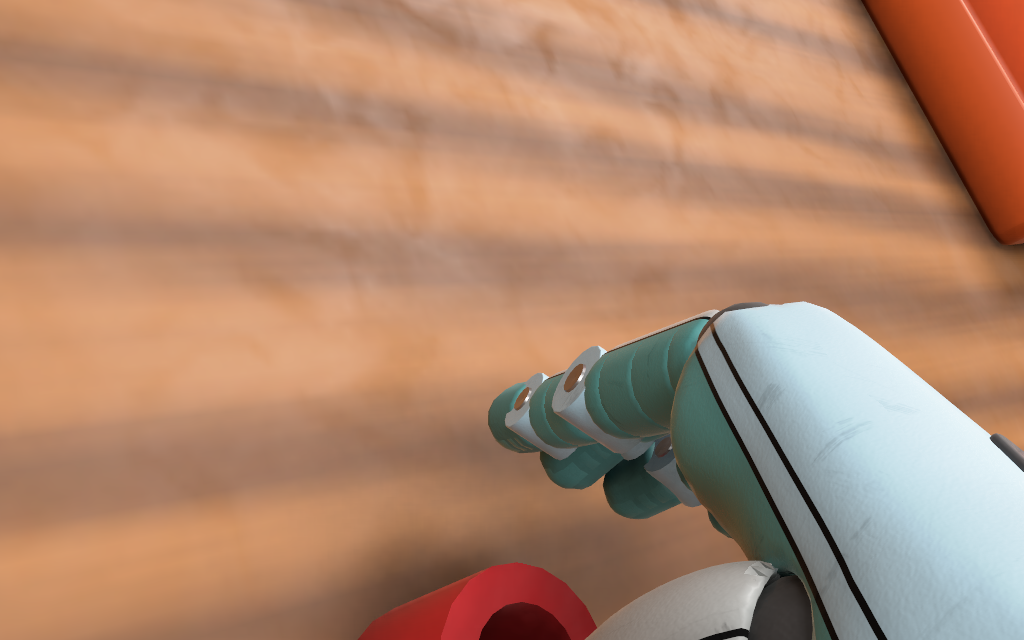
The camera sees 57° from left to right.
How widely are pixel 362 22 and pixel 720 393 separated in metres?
0.22

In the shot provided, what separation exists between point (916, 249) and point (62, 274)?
0.41m

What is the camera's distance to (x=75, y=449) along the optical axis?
19.0cm

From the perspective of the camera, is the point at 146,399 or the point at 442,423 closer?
the point at 146,399

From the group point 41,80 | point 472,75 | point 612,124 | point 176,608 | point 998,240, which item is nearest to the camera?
point 176,608

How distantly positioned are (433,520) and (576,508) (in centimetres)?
4.8

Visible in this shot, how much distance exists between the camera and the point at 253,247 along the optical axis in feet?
0.78

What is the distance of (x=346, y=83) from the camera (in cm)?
28.3

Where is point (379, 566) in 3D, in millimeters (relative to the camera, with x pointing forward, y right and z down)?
(219, -31, 58)

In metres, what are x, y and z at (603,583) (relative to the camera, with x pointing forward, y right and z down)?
(0.258, 0.025, 0.073)

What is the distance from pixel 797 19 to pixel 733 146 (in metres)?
0.15

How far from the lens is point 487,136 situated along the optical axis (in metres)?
0.31

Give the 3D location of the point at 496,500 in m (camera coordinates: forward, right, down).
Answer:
(0.248, -0.004, 0.048)

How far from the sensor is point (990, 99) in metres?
0.54

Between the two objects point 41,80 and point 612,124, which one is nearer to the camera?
point 41,80

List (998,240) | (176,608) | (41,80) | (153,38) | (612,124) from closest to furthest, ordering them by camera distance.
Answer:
(176,608) → (41,80) → (153,38) → (612,124) → (998,240)

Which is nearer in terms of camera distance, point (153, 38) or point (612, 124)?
point (153, 38)

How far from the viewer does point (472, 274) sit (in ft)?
0.92

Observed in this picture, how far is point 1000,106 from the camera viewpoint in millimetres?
536

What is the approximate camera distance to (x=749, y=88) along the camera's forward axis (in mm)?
445

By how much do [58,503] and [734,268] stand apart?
10.29 inches

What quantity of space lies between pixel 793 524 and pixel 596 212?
0.24m

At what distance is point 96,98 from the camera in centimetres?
22.9
